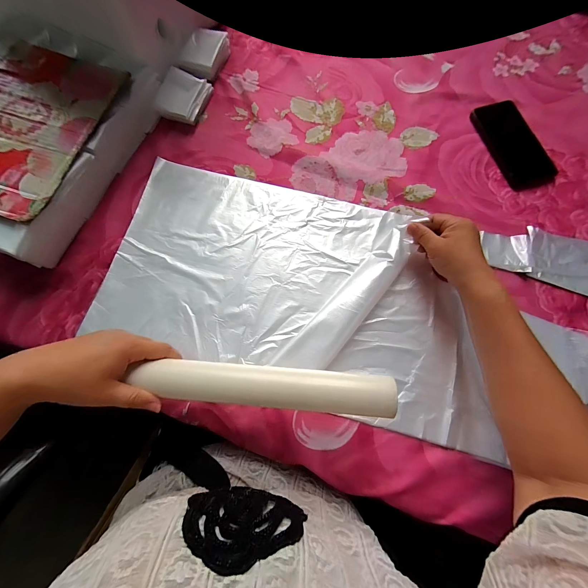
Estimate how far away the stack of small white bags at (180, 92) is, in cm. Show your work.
Endpoints: (192, 75), (172, 120)
Real size ≈ 8.7 cm
Size in pixels = √((192 − 172)² + (120 − 75)²) = 49 px
Focal length ≈ 260 px
Depth = focal length × real size / size in pixels = 260 × 8.7 / 49 = 46.2 cm
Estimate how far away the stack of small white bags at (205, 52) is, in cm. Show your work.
Endpoints: (223, 31), (198, 78)
Real size ≈ 9.9 cm
Size in pixels = √((223 − 198)² + (78 − 31)²) = 53 px
Depth = focal length × real size / size in pixels = 260 × 9.9 / 53 = 48.6 cm
